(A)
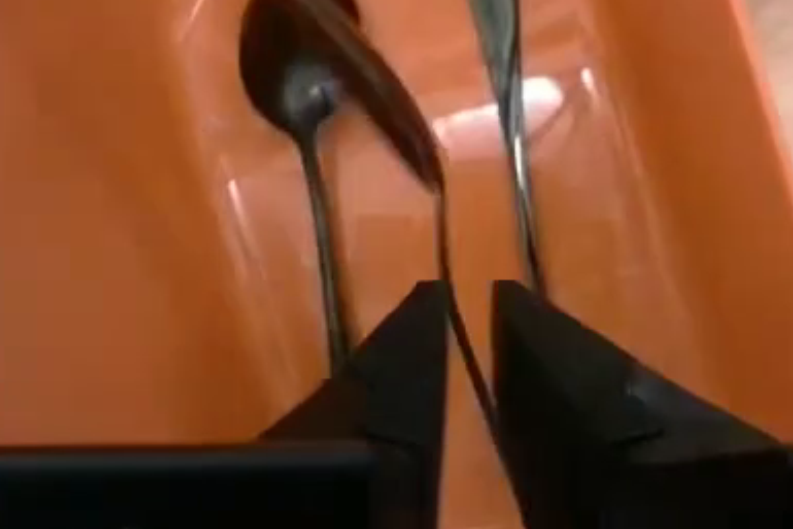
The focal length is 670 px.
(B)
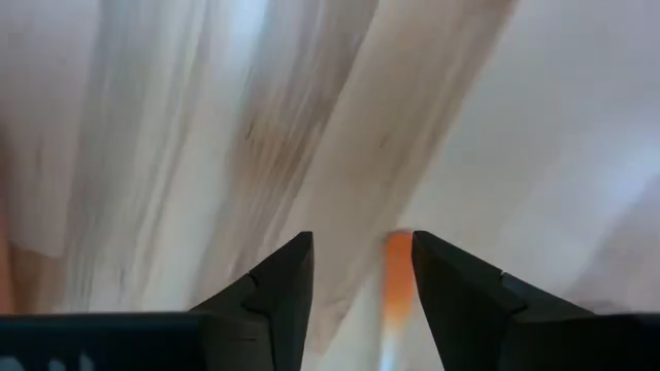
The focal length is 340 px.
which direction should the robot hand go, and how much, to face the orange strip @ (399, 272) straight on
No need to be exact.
right 0.02 m, then down 0.03 m

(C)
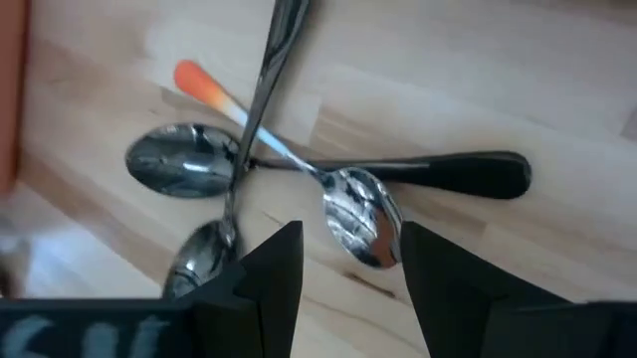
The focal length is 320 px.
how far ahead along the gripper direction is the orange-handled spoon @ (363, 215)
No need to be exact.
0.03 m

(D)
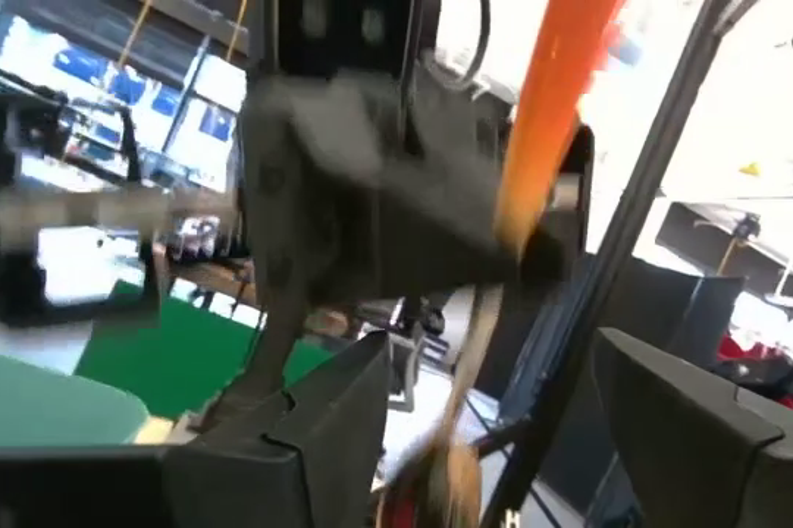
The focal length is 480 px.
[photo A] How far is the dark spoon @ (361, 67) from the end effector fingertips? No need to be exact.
0.13 m

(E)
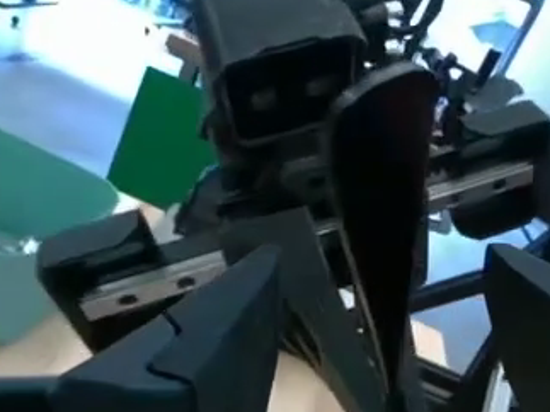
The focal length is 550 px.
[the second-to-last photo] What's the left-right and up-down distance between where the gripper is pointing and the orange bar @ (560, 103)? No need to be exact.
right 0.01 m, then up 0.05 m

